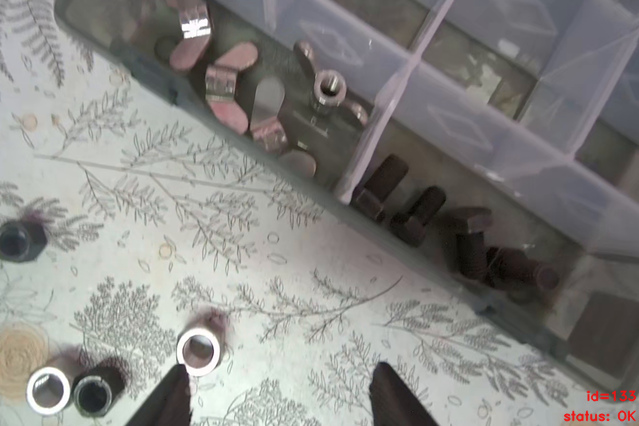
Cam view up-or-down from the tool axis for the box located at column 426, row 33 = up
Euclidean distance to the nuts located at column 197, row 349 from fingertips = 105 millimeters
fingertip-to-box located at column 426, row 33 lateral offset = right 63 millimeters
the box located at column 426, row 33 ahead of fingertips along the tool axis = 90 millimeters
